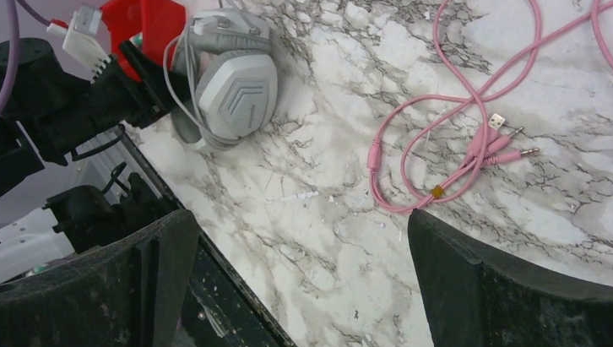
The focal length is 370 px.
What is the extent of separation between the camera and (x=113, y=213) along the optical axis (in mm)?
541

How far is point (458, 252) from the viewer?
96 millimetres

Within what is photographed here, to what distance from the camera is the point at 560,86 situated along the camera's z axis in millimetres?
305

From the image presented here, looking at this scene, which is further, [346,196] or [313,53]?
[313,53]

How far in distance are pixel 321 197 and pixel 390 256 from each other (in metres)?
0.107

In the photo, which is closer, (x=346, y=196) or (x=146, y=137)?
(x=346, y=196)

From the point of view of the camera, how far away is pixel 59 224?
48.8cm

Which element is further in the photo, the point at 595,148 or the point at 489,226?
the point at 489,226

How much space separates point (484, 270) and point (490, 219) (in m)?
0.283

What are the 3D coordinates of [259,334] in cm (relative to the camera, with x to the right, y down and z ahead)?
(-6.2, 21.4, 48.8)

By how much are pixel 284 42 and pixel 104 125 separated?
0.789 ft

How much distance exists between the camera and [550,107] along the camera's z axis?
12.14 inches

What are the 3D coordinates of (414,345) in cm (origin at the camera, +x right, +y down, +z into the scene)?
(11.1, 17.5, 37.0)

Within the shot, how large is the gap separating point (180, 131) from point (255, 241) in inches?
7.46

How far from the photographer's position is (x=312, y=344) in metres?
0.440

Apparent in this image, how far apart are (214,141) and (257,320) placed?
0.244 metres

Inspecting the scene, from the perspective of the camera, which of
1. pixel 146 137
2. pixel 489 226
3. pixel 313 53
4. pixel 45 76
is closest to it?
pixel 489 226

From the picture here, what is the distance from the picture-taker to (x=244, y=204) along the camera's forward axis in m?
0.512

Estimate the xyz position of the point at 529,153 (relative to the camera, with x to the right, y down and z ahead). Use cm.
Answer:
(19.7, -1.8, 31.6)

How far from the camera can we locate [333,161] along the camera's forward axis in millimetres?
431

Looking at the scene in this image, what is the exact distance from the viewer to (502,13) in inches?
13.07

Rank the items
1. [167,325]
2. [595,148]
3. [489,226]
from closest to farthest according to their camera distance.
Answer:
[167,325], [595,148], [489,226]

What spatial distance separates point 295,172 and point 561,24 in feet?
1.011
